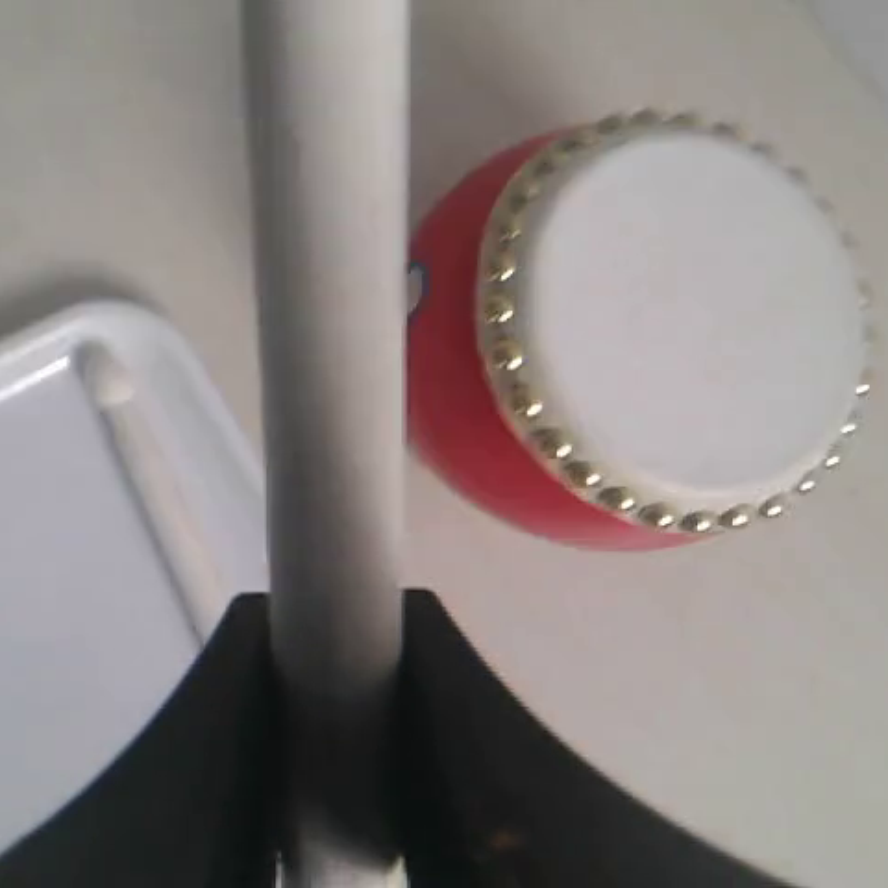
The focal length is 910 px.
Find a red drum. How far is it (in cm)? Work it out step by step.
Location: (641, 356)
Opposite edges: (639, 113), (639, 548)
Size in pixels = 548 − 113 = 435 px
True size ≈ 12.5 cm
Distance from the camera = focal length × true size ÷ size in pixels = 910 × 12.5 ÷ 435 = 26.1 cm
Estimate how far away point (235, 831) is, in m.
0.071
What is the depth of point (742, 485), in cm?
25.2
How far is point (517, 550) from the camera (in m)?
0.345
